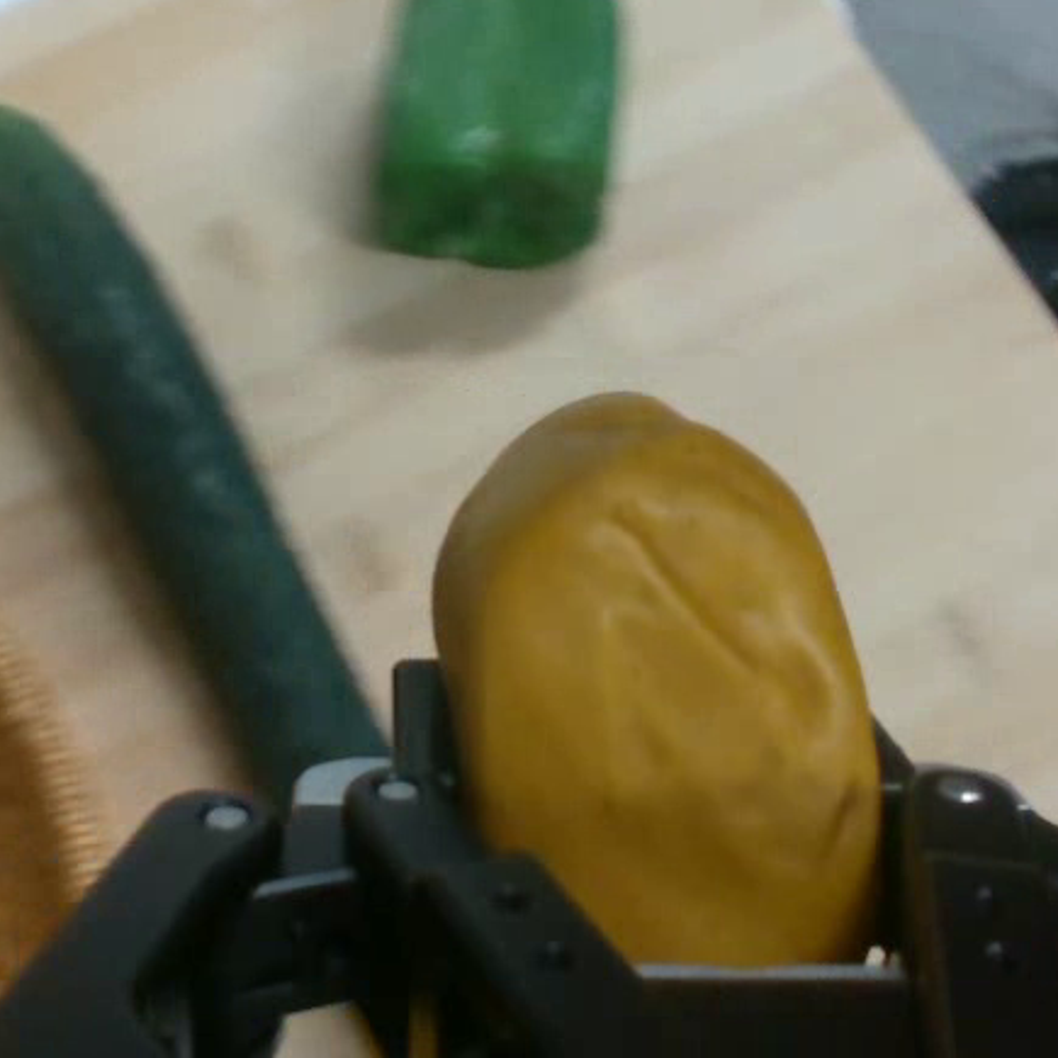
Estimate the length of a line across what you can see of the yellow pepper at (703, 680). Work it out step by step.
Real size ≈ 4.0 cm
Edge pixels: (458, 726), (855, 652)
Apparent size = √((855 - 458)² + (726 - 652)²) = 404 px
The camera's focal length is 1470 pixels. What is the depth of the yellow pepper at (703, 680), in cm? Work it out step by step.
Distance from the camera = focal length × real size / apparent size = 1470 × 4.0 / 404 = 14.6 cm
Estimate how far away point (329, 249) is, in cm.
42.7
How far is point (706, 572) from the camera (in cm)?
14.6
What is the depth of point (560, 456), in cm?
16.3
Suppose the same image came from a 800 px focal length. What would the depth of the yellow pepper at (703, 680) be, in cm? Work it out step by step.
Distance from the camera = focal length × real size / apparent size = 800 × 4.0 / 404 = 7.9 cm
